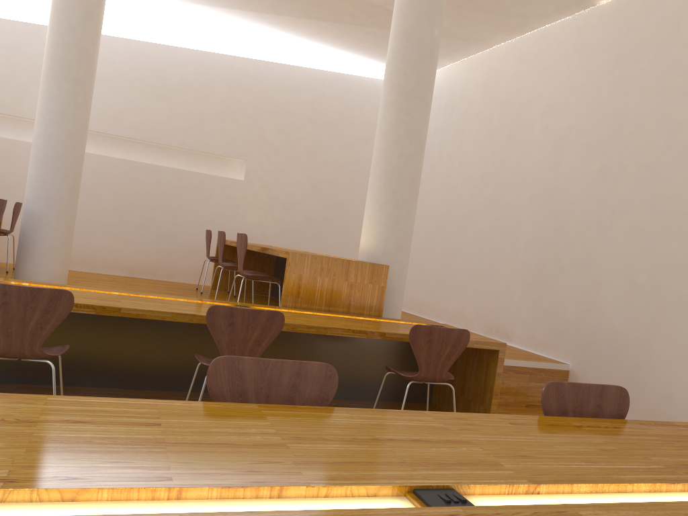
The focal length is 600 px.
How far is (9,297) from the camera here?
2.53 meters

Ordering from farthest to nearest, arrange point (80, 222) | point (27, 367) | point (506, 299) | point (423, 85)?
point (80, 222) > point (506, 299) > point (423, 85) > point (27, 367)

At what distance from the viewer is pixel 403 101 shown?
15.7ft

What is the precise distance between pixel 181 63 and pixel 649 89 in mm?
5179

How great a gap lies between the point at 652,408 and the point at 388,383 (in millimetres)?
1859

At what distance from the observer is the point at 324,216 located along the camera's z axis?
26.2 feet

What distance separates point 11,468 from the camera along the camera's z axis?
97 centimetres

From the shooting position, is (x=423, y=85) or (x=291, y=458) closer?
(x=291, y=458)

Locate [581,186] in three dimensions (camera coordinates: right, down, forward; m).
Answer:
(2.04, -0.61, 5.12)

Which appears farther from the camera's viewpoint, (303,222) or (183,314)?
(303,222)

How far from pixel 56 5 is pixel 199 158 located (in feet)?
8.92

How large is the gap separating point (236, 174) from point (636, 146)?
483cm

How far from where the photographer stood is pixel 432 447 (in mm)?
1405

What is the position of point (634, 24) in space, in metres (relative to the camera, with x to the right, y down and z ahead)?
(2.34, -1.88, 4.80)

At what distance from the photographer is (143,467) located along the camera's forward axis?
1051 mm

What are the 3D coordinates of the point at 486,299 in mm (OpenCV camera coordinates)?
(1481, 429, 6182)

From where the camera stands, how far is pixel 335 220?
8045 millimetres

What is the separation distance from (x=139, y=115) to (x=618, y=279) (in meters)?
5.52

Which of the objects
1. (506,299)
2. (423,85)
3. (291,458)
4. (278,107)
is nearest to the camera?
(291,458)

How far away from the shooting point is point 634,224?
454 centimetres

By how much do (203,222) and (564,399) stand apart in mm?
6004

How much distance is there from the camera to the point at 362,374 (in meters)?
4.25

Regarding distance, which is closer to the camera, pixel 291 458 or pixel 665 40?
pixel 291 458
